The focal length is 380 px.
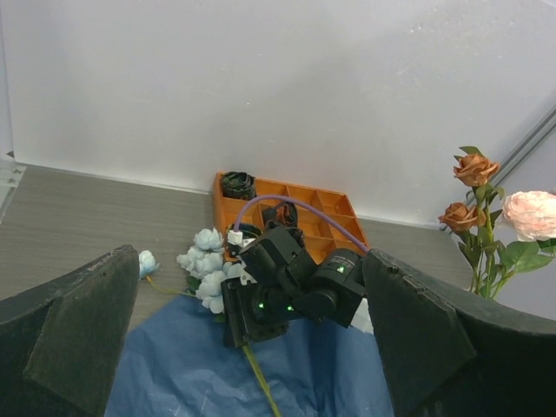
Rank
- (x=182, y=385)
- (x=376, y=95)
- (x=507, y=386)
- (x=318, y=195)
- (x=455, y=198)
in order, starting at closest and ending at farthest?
(x=507, y=386), (x=182, y=385), (x=376, y=95), (x=318, y=195), (x=455, y=198)

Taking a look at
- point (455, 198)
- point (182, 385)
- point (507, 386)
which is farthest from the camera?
point (455, 198)

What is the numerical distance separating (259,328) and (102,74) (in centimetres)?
52.6

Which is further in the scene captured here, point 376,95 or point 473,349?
point 376,95

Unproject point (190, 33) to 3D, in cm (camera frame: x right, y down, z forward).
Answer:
(-15.3, -30.6, 64.7)

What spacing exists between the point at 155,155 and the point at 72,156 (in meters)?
0.170

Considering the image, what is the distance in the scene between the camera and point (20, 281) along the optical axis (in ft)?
1.852

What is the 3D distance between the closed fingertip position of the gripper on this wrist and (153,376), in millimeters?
467

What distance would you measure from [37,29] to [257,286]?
1.814 ft

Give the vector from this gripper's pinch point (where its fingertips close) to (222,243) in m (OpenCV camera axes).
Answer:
(-0.093, 0.047, 0.549)

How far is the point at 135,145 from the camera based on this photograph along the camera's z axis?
775mm

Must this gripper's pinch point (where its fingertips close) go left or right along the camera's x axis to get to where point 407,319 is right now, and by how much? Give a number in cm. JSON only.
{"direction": "right", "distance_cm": 4.8}

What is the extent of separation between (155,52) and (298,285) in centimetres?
48.9

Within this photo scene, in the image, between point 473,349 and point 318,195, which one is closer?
point 473,349

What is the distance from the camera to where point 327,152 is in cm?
88.6

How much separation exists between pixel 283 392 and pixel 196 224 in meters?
0.370

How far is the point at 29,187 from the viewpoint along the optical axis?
2.304 feet

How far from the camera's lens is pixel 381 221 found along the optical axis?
105.2 cm

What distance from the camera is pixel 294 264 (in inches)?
18.32

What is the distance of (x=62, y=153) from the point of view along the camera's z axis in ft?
2.478

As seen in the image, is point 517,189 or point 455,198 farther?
point 455,198

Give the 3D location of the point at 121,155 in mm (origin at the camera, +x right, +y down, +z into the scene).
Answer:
(-336, -113, 785)

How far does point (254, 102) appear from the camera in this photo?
0.762m

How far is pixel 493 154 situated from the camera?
3.223ft

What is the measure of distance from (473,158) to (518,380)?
1.572ft

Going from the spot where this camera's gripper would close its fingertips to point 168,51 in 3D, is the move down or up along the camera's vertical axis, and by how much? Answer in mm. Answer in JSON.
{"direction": "up", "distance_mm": 300}

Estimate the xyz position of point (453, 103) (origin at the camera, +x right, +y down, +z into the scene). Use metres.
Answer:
(0.389, -0.232, 0.853)
